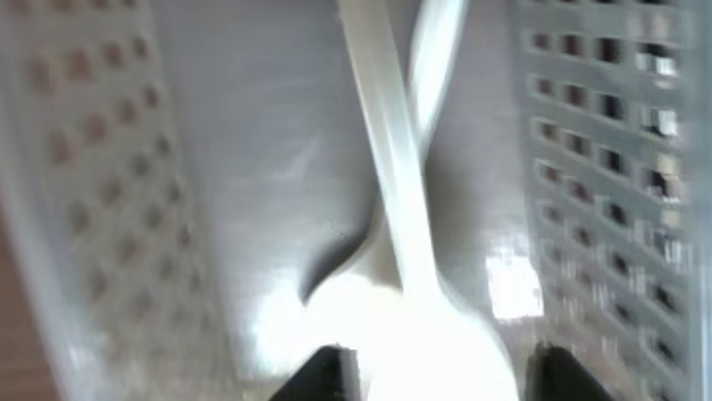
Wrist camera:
Operator: So which is further, the spot at <48, 360> or the spot at <115, 164>? Answer in JSON.
Robot: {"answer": "spot at <48, 360>"}
Operator: Do you think the spot at <550, 64> or the spot at <544, 245> is closer to the camera? Answer in JSON.
Robot: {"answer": "spot at <550, 64>"}
Operator: Estimate the camera's range to the spot at <440, 232>. (in millimetres) Answer in JSON.
Robot: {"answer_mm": 208}
